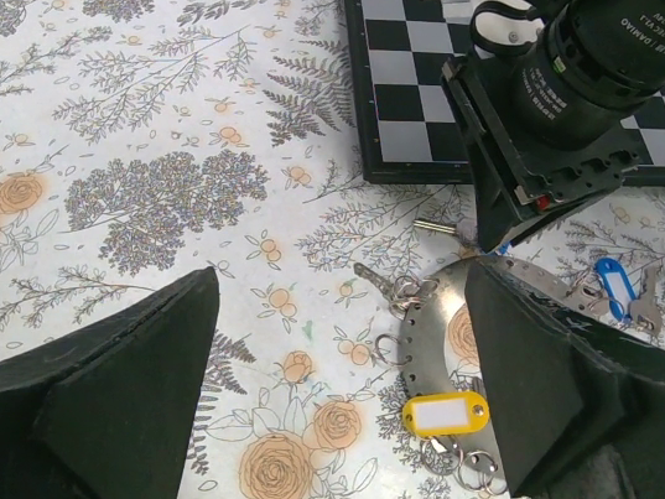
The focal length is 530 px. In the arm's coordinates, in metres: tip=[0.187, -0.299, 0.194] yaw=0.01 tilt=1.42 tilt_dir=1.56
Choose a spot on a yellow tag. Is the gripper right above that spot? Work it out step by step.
Yellow tag: pixel (440, 414)
Where the gripper would land: (293, 407)
Error right in the image ~ 0.082 m
Error up in the image ~ -0.004 m
Image right, in the arm's axes = (cos(yaw), sin(yaw)) = (cos(0.01), sin(0.01)) = (1.000, 0.010)
Image up, in the arm's axes = (-sin(yaw), cos(yaw)) = (-0.010, 1.000)
Move = error right * image right + error up * image up = 0.082 * (1.000, 0.010) + (-0.004) * (-0.010, 1.000) = (0.082, -0.003) m
Goal = tip + move = (0.187, -0.299) + (0.082, -0.003) = (0.269, -0.302) m
Distance to move = sqrt(0.082**2 + (-0.003)**2) = 0.082 m
Lined up (within 0.02 m)? 0.082 >= 0.02, so no
